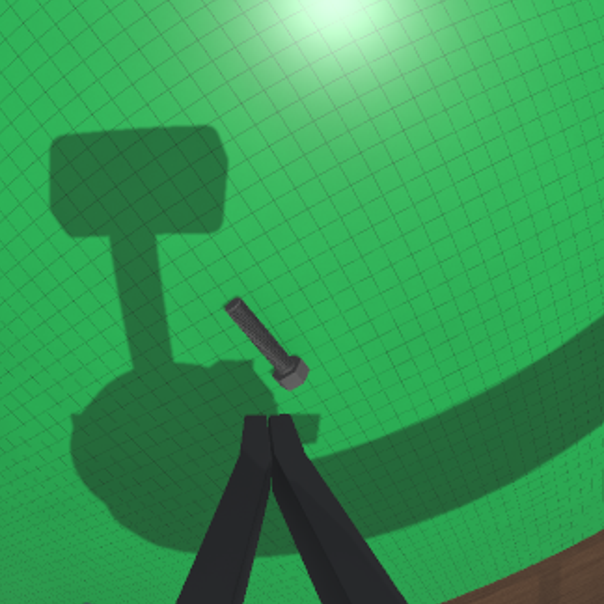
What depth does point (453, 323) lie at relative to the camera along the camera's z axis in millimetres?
199

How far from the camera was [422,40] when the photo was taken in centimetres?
14.8

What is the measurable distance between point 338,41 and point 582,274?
0.460ft

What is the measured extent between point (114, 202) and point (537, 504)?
11.32 inches

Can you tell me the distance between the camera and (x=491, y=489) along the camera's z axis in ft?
0.82

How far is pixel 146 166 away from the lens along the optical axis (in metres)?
0.16

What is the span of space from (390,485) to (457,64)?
0.654ft

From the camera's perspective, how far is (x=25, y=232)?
6.44 inches

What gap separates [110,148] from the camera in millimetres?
155

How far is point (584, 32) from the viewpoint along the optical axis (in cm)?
14.8

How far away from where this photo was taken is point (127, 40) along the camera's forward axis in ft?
0.46

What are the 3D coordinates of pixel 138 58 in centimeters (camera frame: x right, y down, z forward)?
(-5.1, -8.3, 14.3)

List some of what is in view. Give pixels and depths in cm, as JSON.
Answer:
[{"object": "bolt", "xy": [261, 336], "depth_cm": 18.3}]

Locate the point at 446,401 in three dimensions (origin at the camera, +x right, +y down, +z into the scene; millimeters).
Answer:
(68, 45, 218)
